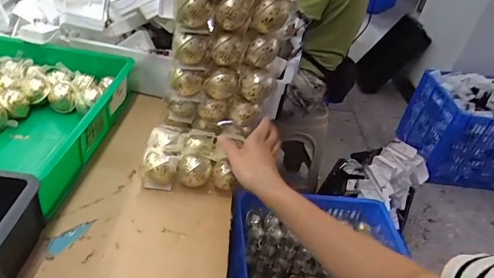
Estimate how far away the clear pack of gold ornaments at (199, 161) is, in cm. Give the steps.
Endpoints: (148, 139), (244, 140)
Physical size: about 16.2 cm
Apparent size = sqrt((244 - 148)^2 + (140 - 139)^2) = 96 px
Focal length: about 360 px
Distance from the camera = focal length * physical size / apparent size = 360 * 16.2 / 96 = 60.8 cm
